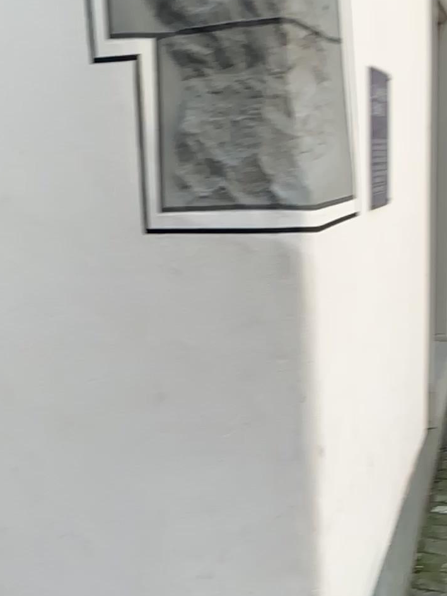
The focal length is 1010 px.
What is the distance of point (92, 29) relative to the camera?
5.50ft

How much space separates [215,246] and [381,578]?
136cm

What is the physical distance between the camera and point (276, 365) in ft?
5.39

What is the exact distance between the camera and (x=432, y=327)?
3902mm

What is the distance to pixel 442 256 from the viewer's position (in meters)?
4.12

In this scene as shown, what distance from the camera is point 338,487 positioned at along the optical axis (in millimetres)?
1762

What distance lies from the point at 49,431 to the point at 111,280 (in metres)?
0.31

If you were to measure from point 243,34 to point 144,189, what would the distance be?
0.96 feet

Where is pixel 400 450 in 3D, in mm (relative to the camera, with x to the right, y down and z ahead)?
(418, 361, 2381)

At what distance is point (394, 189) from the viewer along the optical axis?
2.34 m

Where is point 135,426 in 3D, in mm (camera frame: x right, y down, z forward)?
(-155, 225, 1754)

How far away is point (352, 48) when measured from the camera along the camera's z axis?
1948 millimetres

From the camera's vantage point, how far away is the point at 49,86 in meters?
1.72

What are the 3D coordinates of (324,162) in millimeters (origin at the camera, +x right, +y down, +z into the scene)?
(173, -233, 1764)

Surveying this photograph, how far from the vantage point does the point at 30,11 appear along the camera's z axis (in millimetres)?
1715
